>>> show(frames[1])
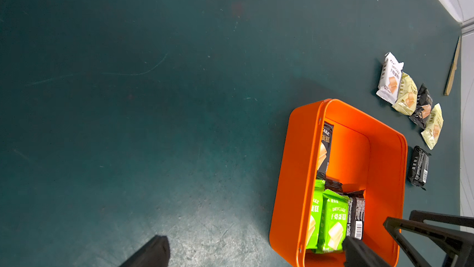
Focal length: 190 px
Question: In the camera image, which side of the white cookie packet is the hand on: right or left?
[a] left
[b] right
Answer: a

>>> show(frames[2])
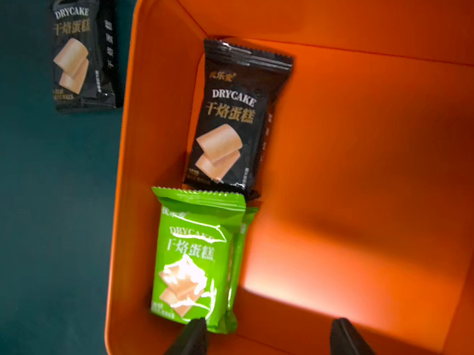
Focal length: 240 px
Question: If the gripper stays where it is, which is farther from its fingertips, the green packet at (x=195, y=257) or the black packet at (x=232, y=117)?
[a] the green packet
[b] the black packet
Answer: b

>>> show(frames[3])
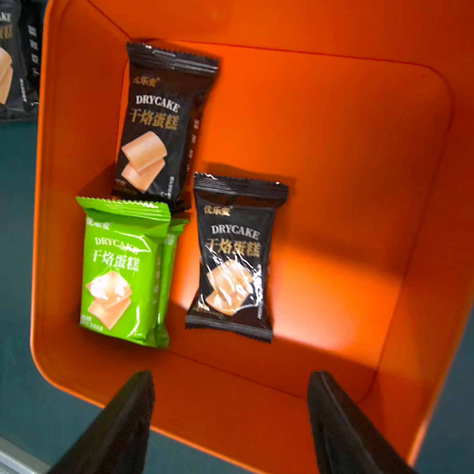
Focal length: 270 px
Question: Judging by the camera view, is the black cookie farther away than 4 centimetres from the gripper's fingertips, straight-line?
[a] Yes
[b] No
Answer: a

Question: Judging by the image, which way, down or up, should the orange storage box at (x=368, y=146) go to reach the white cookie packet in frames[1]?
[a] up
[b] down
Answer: a

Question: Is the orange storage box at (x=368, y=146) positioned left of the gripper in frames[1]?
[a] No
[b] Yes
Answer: a

